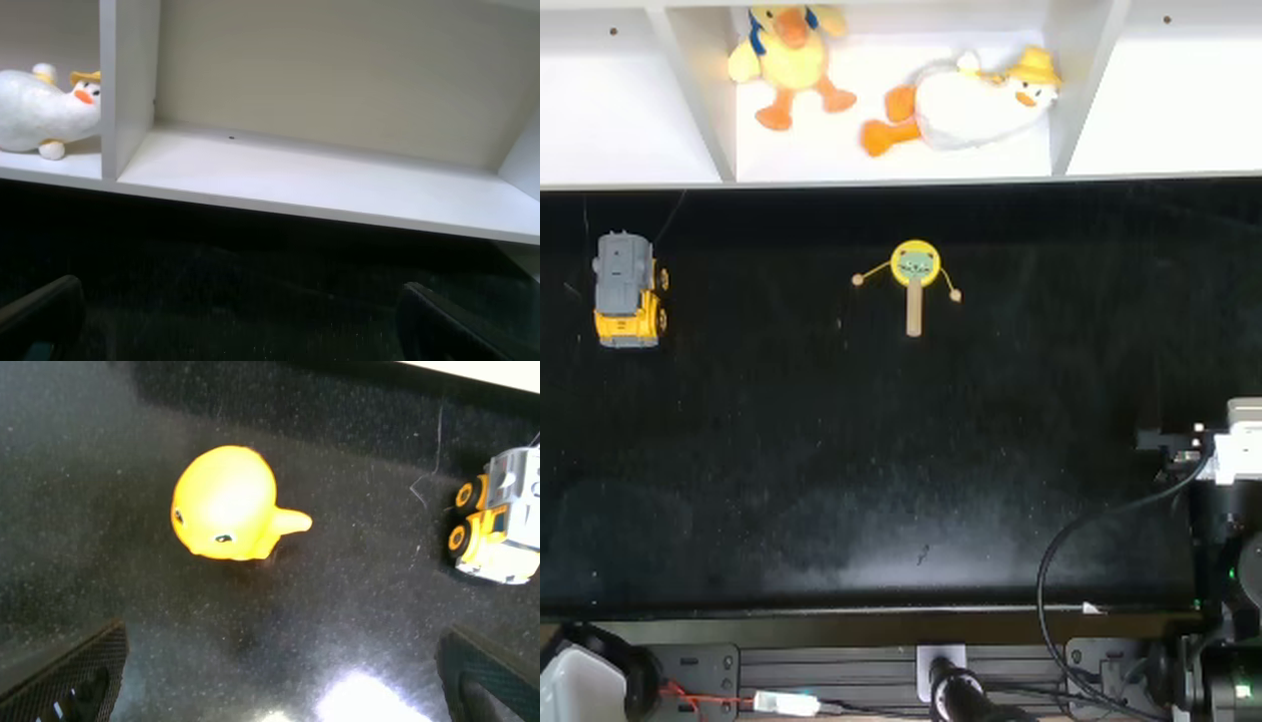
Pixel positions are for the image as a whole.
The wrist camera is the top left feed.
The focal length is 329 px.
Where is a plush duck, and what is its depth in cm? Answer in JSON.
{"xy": [33, 111], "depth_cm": 29.1}
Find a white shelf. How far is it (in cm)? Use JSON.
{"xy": [322, 180], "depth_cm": 37.3}
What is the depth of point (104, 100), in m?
0.266
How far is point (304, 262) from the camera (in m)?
0.381
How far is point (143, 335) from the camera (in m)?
0.264
